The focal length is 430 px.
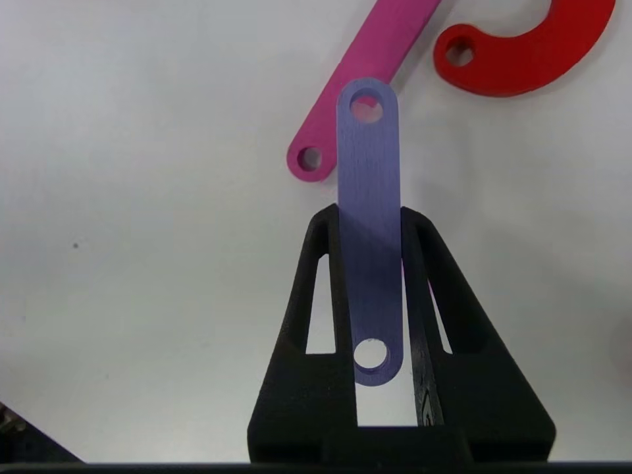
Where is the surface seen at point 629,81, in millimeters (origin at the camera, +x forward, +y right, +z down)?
(139, 108, -54)

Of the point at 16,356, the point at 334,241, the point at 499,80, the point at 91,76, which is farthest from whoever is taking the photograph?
the point at 16,356

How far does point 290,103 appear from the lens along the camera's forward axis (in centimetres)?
15.9

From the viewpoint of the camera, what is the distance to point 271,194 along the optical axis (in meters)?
0.164

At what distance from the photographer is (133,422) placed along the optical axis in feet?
0.614

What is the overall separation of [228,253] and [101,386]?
0.275 ft

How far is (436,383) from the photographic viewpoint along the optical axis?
0.073 metres

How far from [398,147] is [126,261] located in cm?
12.3

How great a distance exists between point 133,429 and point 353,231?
0.465 feet

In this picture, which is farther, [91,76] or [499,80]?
[91,76]

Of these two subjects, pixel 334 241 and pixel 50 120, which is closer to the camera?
pixel 334 241

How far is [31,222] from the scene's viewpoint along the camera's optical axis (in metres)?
0.182

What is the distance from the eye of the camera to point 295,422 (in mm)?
68

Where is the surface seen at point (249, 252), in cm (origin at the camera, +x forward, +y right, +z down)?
(16.9, -2.6, 0.6)

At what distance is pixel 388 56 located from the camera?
144 mm

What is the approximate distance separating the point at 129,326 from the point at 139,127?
0.269 feet

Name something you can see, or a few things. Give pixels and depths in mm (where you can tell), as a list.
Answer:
- table (84, 197): 177 mm
- red curve (512, 52): 138 mm
- pink strip (348, 74)
- purple strip (369, 197): 116 mm

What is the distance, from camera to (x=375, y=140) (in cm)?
11.3
